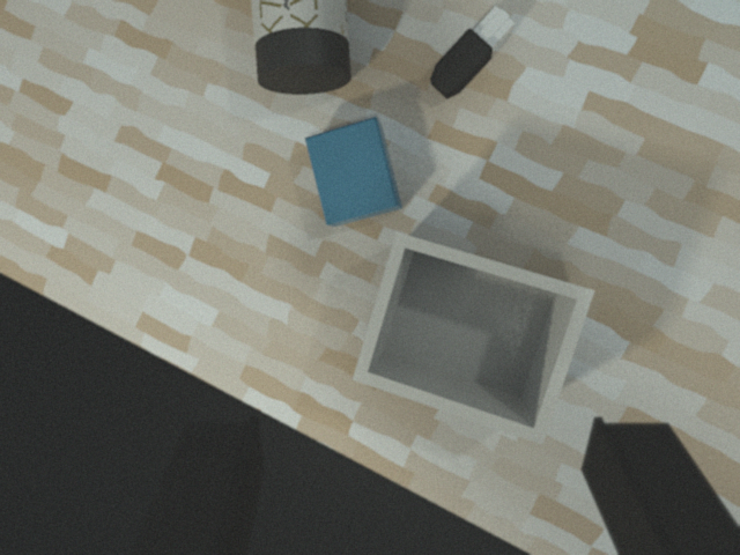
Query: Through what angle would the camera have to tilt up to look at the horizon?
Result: Around 80 deg.
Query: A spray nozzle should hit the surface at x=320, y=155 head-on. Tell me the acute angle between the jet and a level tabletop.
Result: Around 90 deg.
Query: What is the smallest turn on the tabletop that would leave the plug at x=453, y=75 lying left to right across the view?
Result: Around 46 deg.
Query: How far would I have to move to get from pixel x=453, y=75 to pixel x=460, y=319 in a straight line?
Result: Around 110 millimetres.
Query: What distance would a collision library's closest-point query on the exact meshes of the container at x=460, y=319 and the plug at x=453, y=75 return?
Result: Around 66 millimetres.
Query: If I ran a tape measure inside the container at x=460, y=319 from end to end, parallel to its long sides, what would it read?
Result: Around 67 millimetres.
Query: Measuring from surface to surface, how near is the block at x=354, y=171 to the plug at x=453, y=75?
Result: Around 29 millimetres.
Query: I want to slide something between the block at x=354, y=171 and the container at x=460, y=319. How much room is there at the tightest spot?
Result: Around 13 millimetres.
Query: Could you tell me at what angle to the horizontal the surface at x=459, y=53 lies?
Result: Around 0 deg.
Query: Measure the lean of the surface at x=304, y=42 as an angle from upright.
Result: Around 72 deg.
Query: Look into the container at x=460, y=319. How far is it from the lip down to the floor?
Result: Around 46 millimetres.
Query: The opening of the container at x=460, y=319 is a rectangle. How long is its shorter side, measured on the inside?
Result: Around 52 millimetres.
